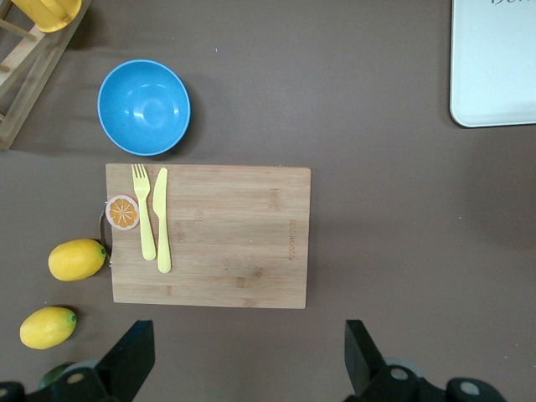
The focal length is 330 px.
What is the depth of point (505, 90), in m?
0.50
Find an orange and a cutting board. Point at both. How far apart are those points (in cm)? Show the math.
Orange: at (121, 208), depth ≈ 52.4 cm
Cutting board: at (239, 218), depth ≈ 52.5 cm
Difference in the image plane ≈ 19.1 cm
Depth difference = 52.5 - 52.4 = 0.1 cm
Straight-line distance = √(difference in the image plane² + depth difference²) = √(19.1² + 0.1²) = 19.1 cm
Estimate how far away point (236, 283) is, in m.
0.54
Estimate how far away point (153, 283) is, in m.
0.55
